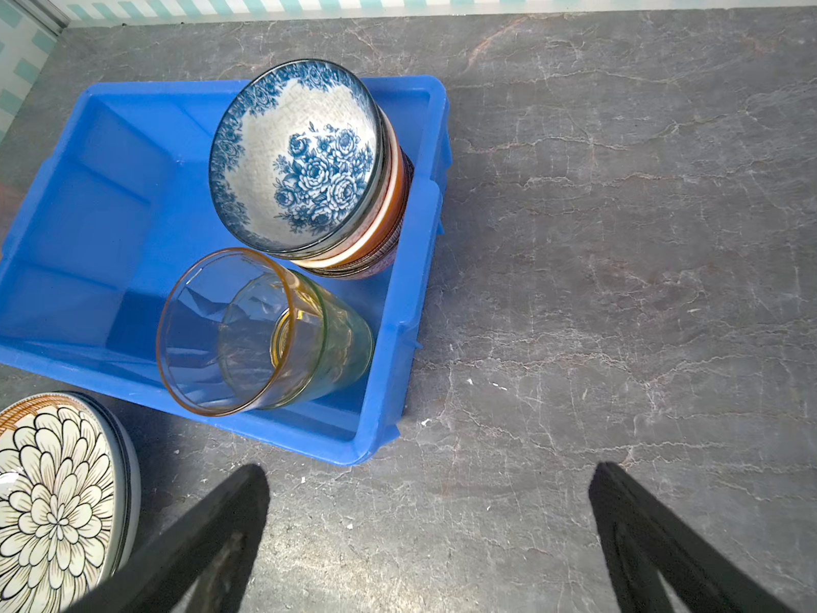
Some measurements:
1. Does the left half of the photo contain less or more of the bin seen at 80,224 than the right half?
more
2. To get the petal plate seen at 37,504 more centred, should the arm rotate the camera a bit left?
yes
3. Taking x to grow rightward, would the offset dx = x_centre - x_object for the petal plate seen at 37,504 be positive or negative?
positive
